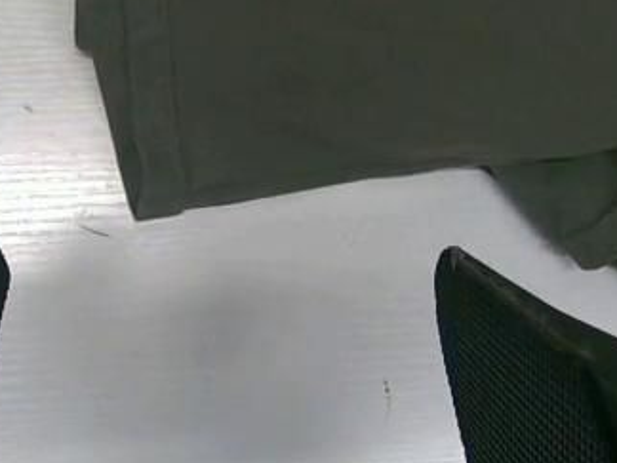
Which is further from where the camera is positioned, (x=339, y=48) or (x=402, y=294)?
(x=402, y=294)

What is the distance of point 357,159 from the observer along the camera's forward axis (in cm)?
32.4

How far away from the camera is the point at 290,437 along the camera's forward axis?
1.082ft

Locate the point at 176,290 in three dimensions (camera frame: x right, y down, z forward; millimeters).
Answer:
(-56, 25, 317)

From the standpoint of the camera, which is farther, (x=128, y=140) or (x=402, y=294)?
(x=402, y=294)

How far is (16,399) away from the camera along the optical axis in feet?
0.978

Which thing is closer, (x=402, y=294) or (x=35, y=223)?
(x=35, y=223)

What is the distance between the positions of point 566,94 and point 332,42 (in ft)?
0.336

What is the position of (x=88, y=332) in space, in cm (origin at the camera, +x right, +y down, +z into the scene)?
(-9.1, 4.1, 30.6)

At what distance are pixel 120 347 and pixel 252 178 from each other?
89mm

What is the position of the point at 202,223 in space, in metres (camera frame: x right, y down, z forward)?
(-0.046, -0.004, 0.320)

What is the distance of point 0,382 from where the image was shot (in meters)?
0.296

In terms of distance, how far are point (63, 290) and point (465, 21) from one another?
198 millimetres

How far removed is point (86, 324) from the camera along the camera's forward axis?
306mm

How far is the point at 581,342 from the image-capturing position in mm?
100

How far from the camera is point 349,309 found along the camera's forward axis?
33.8 cm

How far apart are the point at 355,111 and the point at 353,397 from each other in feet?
0.410

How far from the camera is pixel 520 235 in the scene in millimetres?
363

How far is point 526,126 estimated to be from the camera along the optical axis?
325 mm

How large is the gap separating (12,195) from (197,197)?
0.249 feet

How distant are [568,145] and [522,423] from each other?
0.246 meters
